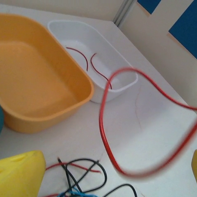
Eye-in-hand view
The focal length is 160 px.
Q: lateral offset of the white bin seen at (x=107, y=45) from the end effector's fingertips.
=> 0.027 meters left
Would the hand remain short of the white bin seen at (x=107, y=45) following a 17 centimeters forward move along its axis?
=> yes
